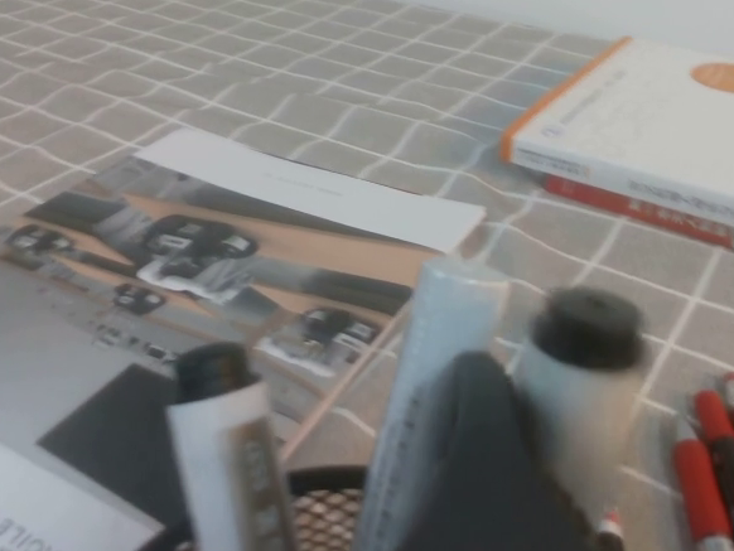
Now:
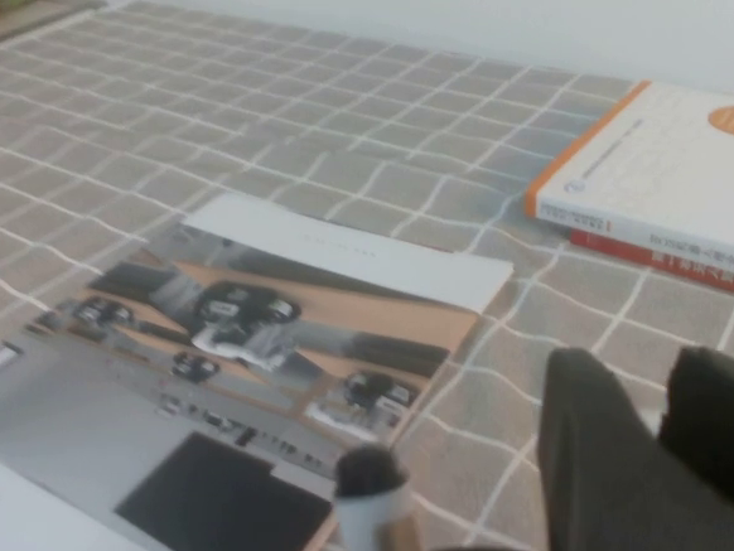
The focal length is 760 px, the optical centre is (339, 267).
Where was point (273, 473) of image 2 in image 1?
hidden
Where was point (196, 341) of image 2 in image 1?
[141, 273]
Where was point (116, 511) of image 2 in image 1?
[40, 443]
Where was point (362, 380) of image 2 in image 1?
[320, 316]
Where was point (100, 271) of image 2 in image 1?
[40, 200]
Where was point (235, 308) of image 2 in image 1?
[187, 242]
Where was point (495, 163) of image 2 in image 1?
[469, 112]
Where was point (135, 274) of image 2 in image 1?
[79, 204]
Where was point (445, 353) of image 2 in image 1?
[411, 292]
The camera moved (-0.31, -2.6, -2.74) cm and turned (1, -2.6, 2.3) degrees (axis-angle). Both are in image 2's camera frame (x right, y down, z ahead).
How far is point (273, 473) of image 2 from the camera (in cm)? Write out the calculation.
Same point in image 1: hidden, so can't triangulate
Depth by eye: about 32.0 cm
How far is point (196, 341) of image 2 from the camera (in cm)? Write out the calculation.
Same point in image 1: (141, 273)
Lens distortion: small
Without the rotation = (141, 273) rotated by (-1, 2.6, -2.3) degrees = (178, 293)
Shift in y = 293 - 341 = -48 px
Pixels from centre = 293 - 267 = 26 px
Depth = (focal length * move down - pixels from centre * move ahead) / shift = (760 * (-2.6) - 26 * (-2.74)) / (-48) = (-1976 - (-71.24)) / (-48) = -1904.76 / (-48) = 39.7 cm
